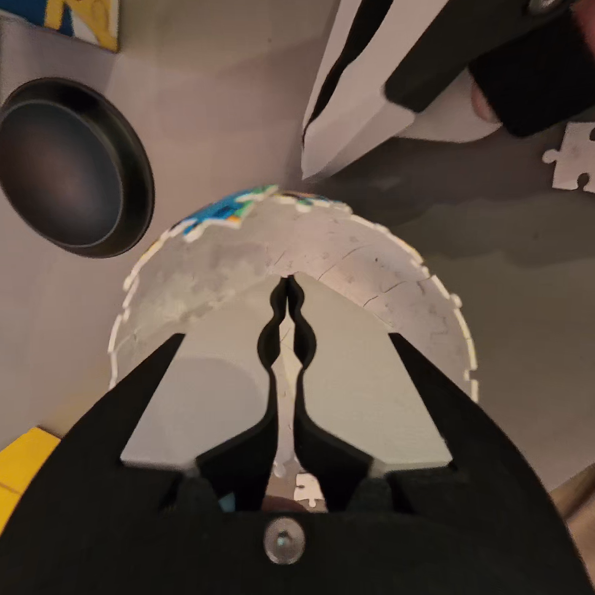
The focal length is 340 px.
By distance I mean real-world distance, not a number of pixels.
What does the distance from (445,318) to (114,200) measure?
0.545 ft

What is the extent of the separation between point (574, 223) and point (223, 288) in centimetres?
16.4

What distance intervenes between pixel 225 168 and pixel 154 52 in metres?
0.057

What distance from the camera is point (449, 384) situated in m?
0.080

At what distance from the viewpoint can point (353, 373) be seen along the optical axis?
0.082 m

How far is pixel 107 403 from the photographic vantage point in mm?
72

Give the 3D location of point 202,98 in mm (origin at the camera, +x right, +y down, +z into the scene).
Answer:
(-46, -94, 160)

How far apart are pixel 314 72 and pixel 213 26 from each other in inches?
1.88

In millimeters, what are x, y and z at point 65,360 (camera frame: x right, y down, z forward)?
(-171, 46, 242)

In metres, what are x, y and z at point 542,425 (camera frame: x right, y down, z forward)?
(0.147, 0.077, 0.209)

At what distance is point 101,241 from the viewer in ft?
0.608

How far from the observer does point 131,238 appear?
0.191 metres

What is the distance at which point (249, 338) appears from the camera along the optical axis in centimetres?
9.2

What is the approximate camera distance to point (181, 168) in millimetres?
175

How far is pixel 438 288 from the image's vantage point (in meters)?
0.116

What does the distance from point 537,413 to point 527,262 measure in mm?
98

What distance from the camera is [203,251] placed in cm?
12.6

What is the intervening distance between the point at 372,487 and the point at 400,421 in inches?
0.64
